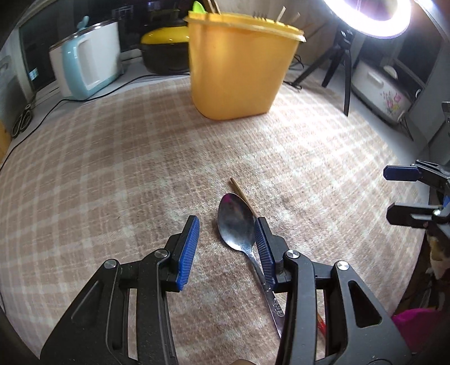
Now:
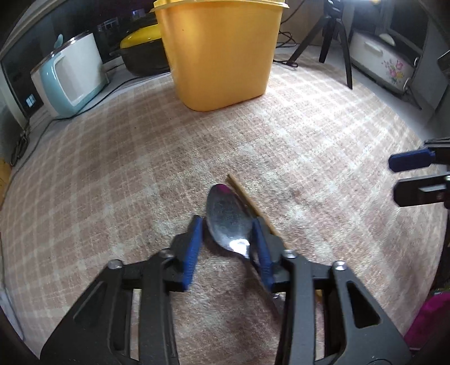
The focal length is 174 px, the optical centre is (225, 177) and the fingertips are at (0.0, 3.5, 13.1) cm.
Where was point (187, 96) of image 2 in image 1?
[203, 104]
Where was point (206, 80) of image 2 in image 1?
[224, 94]
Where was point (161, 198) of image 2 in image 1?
[173, 190]
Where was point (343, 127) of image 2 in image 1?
[333, 150]
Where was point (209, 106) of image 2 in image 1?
[220, 116]
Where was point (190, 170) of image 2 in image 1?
[200, 169]
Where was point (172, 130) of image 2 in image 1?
[185, 132]
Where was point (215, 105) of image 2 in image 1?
[226, 116]
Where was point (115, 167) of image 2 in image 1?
[130, 157]
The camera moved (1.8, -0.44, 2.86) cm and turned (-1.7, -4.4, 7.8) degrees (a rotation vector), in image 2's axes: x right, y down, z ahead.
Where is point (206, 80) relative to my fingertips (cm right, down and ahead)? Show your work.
Match in image 1: (224, 94)
Lens distortion: too large to triangulate
Estimated depth ≈ 15.8 cm
Right of the camera ≈ -2.0 cm
Down from the camera ≈ -10.0 cm
From the fingertips = (right, down, depth) − fingertips = (-2.0, -10.0, 15.8) − (0.0, 3.5, 13.1) = (-2.0, -13.5, 2.7) cm
Between the fingers? no
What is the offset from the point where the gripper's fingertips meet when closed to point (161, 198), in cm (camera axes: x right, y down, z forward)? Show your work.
Match in image 1: (173, 190)
Lens distortion: small
With the camera's turn undone = (173, 190) rotated by (1.7, 4.4, -7.8) degrees = (189, 191)
Parallax in x = 189 − 161 = 28 px
Pixels from centre = 189 − 225 = -36 px
Depth = (focal length × move right − pixels from centre × move ahead) ÷ parallax = (174 × 1.8 − (-36) × 2.86) ÷ 28 = (313.2 − (-102.96)) ÷ 28 = 416.16 ÷ 28 = 14.9 cm
Right of the camera ≈ -5.9 cm
Down from the camera ≈ 1.9 cm
From the fingertips = (right, down, depth) − fingertips = (-5.9, 1.9, 14.9) − (0.0, 3.5, 13.1) = (-5.9, -1.6, 1.8) cm
Between the fingers? no
